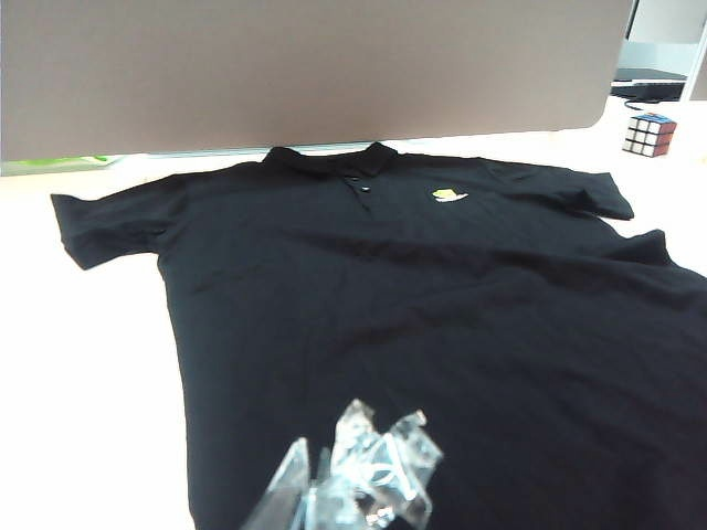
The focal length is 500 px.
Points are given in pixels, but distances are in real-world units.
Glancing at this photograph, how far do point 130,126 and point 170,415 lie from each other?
0.502 m

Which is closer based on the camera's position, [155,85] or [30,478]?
[30,478]

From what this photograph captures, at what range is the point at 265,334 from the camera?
0.378 metres

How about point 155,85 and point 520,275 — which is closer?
point 520,275

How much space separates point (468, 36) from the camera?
745mm

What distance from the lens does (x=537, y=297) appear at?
0.429 meters

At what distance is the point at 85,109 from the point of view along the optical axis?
648 mm

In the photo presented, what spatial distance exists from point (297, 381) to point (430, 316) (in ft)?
0.400

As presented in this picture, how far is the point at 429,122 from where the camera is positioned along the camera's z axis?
2.640ft

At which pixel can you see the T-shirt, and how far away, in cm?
(442, 309), 40.7 cm

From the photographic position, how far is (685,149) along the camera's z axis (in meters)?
0.910

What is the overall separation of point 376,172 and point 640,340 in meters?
0.423

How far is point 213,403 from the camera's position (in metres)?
0.315

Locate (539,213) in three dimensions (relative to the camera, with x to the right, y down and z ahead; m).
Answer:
(0.214, -0.064, 0.610)

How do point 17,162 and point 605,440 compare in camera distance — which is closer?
point 605,440

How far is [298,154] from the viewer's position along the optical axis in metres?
0.729

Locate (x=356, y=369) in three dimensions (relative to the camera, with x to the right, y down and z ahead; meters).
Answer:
(-0.005, 0.071, 0.347)

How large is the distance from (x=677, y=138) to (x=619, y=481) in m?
0.914
